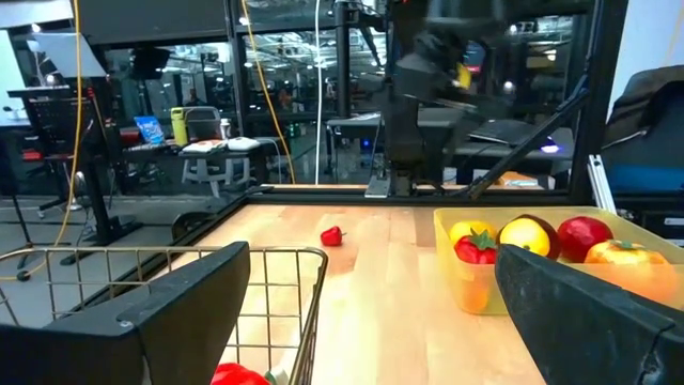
In gripper coordinates, how is the tomato at pixel <644, 276> offset from the fingertips? -> That's 30.3 cm to the right, 14.6 cm down and 21.3 cm forward.
